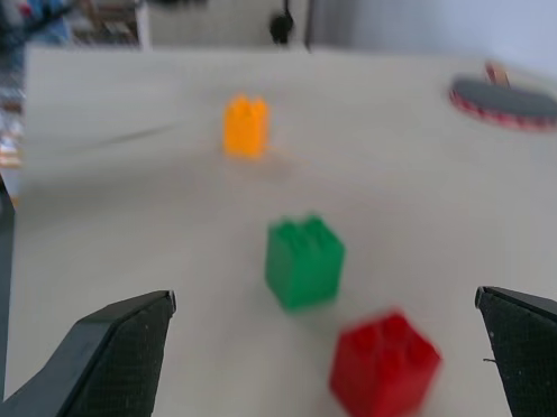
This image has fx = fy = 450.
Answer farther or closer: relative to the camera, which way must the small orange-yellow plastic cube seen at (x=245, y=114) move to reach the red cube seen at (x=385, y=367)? closer
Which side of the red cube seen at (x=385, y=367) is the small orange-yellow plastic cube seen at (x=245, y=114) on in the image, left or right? left
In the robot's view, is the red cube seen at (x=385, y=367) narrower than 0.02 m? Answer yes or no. no
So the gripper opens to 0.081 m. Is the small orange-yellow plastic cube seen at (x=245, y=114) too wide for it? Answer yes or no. no
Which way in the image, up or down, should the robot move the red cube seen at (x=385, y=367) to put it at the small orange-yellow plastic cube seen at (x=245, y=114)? up
